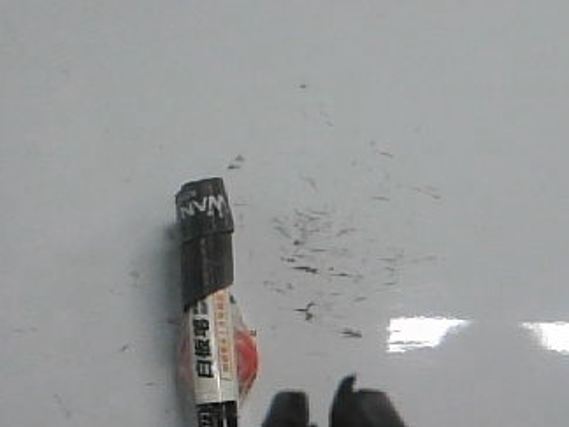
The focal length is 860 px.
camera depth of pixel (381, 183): 13.5 in
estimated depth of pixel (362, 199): 13.5 in
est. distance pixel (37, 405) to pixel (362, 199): 5.8 in
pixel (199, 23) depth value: 14.1 in
